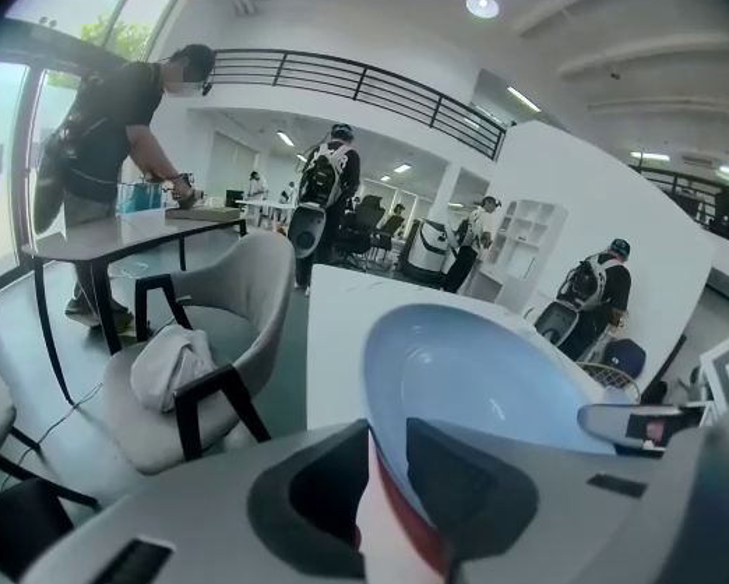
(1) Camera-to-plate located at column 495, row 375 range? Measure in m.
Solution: 0.15
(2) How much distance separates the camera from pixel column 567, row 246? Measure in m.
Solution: 2.01
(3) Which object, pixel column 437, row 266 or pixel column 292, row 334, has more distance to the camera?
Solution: pixel column 437, row 266
